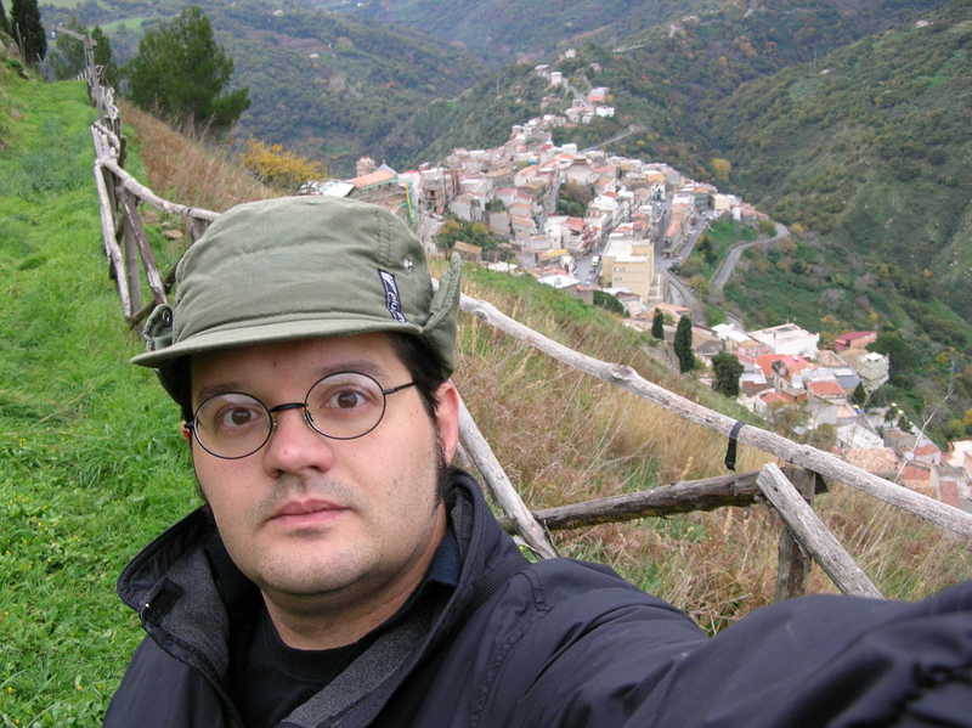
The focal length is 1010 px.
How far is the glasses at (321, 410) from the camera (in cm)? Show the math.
Opposite edges: (187, 426), (416, 385)
Real size ≈ 14.6 cm
Apparent size = √((416 - 187)² + (426 - 385)²) = 233 px
Distance from the camera = focal length · real size / apparent size = 1010 · 14.6 / 233 = 63.3 cm
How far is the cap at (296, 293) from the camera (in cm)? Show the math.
Opposite edges: (132, 359), (453, 361)
Real size ≈ 20.6 cm
Apparent size = √((453 - 132)² + (361 - 359)²) = 321 px
Distance from the camera = focal length · real size / apparent size = 1010 · 20.6 / 321 = 64.8 cm
